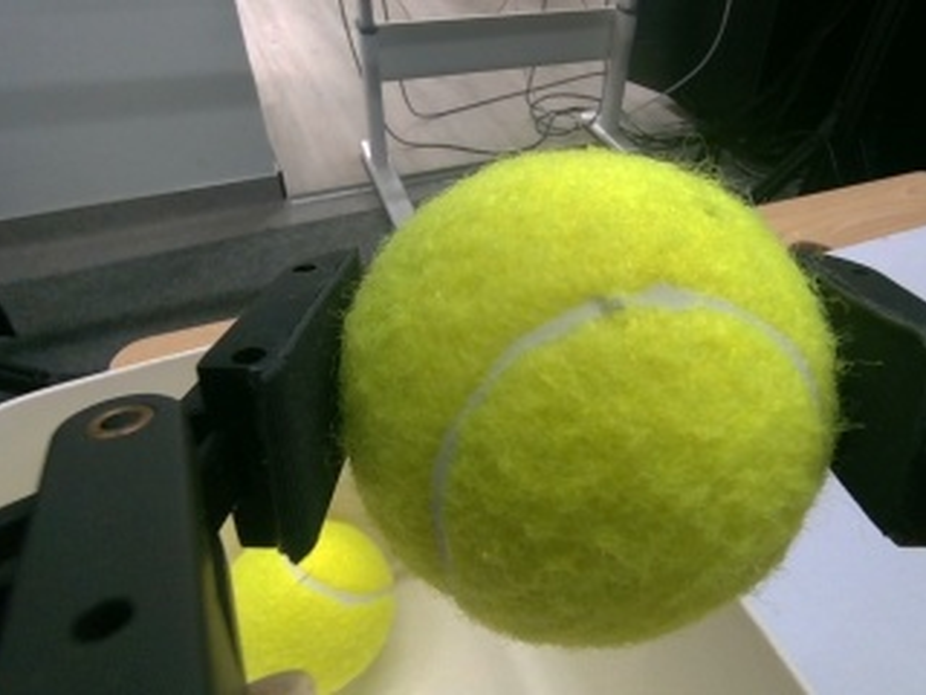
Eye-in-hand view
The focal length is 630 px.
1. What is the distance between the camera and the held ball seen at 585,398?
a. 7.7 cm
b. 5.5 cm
b.
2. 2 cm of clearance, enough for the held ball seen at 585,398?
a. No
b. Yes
a.
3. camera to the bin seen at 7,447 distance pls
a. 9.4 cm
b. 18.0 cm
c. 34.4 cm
b.
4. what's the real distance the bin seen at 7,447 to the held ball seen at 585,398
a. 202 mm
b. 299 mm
a.
